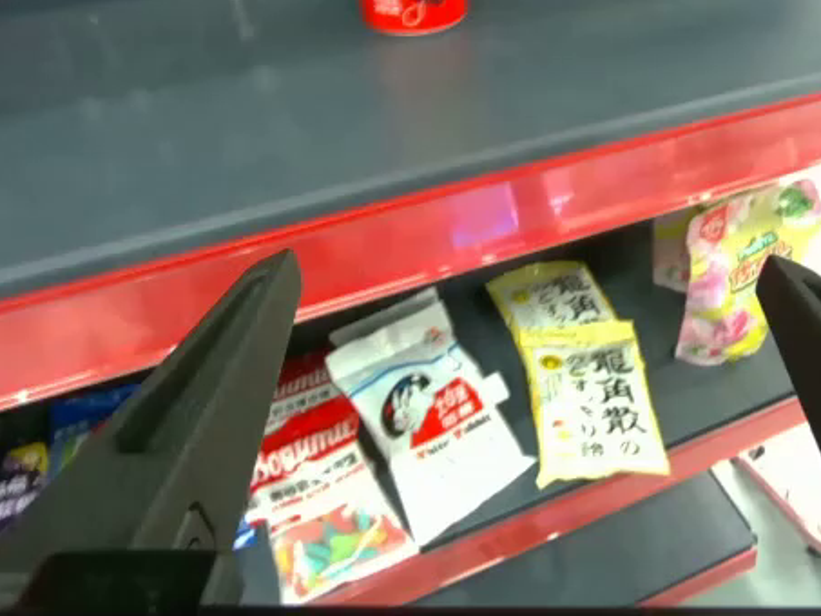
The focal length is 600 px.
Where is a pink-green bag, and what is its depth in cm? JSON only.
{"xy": [725, 272], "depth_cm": 60.8}
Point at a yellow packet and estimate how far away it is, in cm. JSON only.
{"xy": [580, 381], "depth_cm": 65.4}
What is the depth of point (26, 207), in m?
0.250
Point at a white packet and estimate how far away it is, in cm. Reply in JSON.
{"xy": [426, 417], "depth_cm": 60.5}
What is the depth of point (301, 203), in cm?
23.9
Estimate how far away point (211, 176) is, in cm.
25.8
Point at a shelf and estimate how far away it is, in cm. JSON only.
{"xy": [508, 200], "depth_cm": 25.8}
